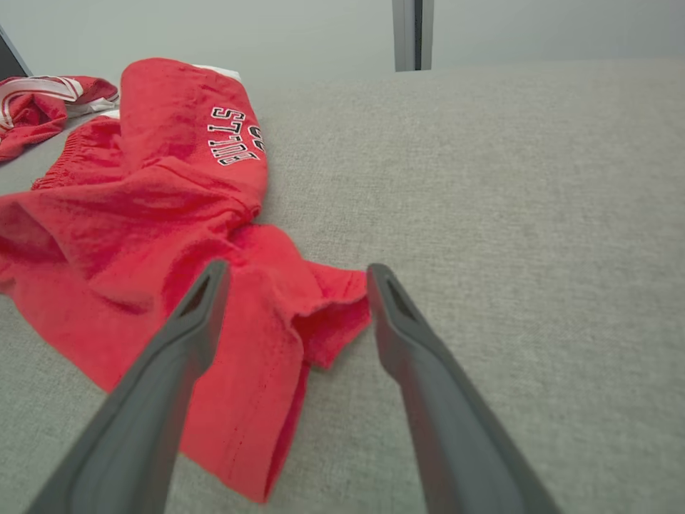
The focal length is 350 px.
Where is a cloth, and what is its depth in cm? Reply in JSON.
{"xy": [1, 116], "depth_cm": 43.6}
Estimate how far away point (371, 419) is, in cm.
12.3
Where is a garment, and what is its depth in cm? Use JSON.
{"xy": [93, 245], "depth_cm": 18.4}
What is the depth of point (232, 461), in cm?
12.2
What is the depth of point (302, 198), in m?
0.218
